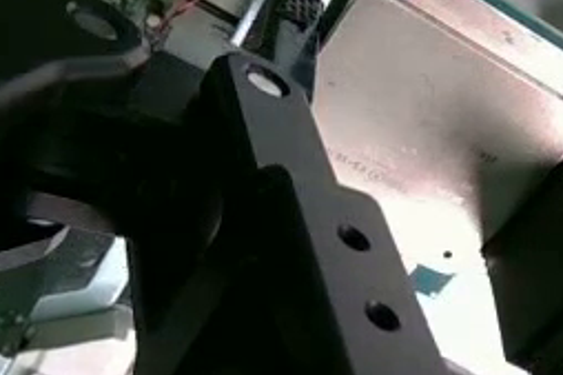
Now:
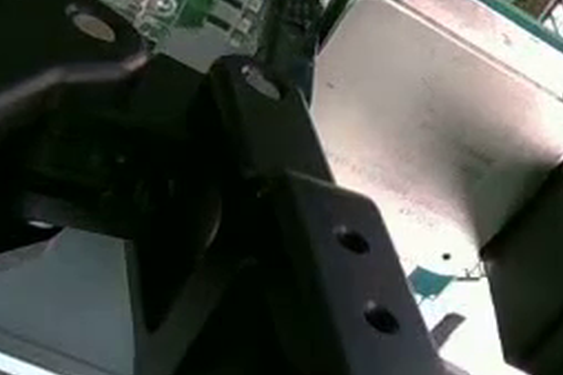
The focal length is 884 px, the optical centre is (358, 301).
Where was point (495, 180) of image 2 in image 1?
moved
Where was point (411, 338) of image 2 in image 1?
on the gripper
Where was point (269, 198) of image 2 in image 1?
on the gripper
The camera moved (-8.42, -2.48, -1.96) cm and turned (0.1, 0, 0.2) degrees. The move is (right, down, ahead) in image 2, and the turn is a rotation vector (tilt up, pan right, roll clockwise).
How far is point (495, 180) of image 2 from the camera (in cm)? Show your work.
Match in image 1: it moved, so can't triangulate
Depth by eye ≈ 15.5 cm
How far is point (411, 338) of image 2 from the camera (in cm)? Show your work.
Match in image 1: it moves with the camera, so can't triangulate
Depth by eye ≈ 8.4 cm
